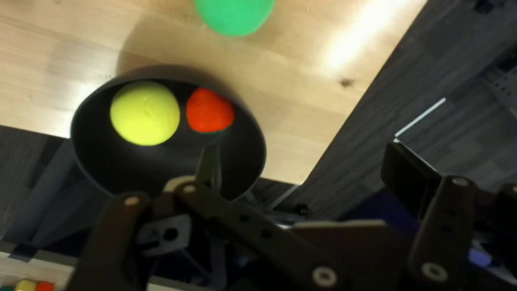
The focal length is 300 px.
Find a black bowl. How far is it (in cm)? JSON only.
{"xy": [126, 167], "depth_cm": 31.5}
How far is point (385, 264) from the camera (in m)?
0.079
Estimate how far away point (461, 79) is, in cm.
132.2
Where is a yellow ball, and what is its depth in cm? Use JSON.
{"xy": [144, 111], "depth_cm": 24.1}
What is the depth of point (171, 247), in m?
0.104
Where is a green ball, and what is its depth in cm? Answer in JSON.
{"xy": [234, 17], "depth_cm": 21.1}
